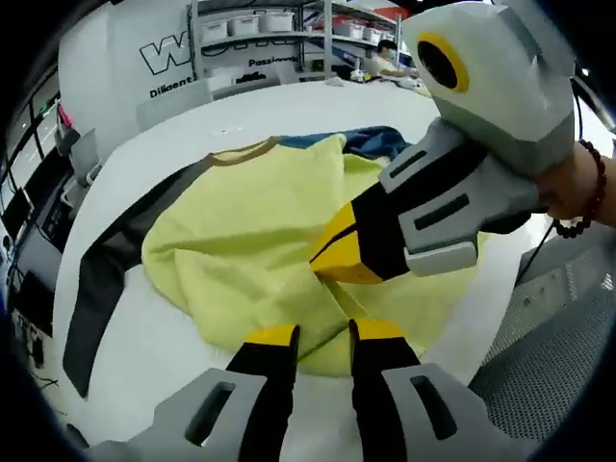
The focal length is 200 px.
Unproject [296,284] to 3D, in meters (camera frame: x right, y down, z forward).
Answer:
(-0.010, 0.035, 0.130)

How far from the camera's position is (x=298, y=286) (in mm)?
129

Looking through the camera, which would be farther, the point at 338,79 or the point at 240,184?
the point at 338,79

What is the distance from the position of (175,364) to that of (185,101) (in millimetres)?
1202

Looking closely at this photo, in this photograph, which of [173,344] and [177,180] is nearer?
[173,344]

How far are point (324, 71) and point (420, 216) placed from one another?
2.753 metres

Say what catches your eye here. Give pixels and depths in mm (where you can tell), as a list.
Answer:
- yellow garment (249, 241): 173 mm
- white bench (173, 337): 126 mm
- bead bracelet (601, 180)
- black sleeve (102, 279)

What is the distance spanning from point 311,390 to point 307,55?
3337 mm

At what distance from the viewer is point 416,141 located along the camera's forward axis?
0.359 m

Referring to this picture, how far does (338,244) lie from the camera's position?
0.111 metres

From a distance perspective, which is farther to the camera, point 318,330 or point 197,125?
point 197,125

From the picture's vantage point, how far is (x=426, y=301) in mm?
145

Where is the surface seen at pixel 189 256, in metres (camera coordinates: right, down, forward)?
(-0.117, 0.024, 0.167)

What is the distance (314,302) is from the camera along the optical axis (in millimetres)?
126

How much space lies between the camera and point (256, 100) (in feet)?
2.115

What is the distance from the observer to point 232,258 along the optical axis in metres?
0.174

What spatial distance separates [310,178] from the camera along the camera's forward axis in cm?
24.2
